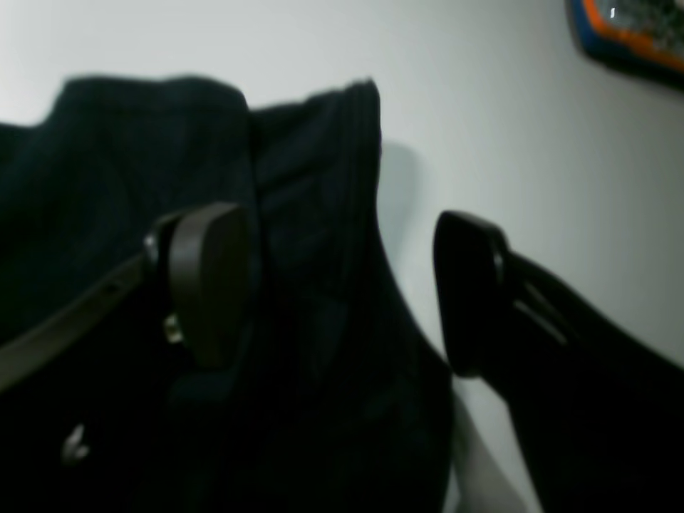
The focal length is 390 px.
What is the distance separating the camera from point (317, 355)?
0.596 feet

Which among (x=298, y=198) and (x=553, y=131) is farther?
(x=553, y=131)

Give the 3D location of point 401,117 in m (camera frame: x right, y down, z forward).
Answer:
(0.039, -0.093, 0.261)

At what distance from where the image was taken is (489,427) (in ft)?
0.661

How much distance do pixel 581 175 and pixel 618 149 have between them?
0.044 m

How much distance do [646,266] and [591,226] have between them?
42 mm

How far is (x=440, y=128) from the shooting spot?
0.263 metres

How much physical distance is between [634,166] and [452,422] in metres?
0.232

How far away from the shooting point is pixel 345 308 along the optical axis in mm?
189

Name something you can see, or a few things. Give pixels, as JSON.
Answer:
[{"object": "T-shirt", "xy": [55, 201]}]

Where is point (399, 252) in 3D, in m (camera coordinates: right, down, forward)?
(0.033, -0.002, 0.226)

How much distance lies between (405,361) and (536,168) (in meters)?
0.167

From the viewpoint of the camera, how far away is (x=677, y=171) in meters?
0.289

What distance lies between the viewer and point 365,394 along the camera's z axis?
183 millimetres

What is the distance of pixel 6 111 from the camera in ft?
0.696

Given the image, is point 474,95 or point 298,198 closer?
point 298,198

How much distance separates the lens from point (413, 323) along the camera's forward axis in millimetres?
205
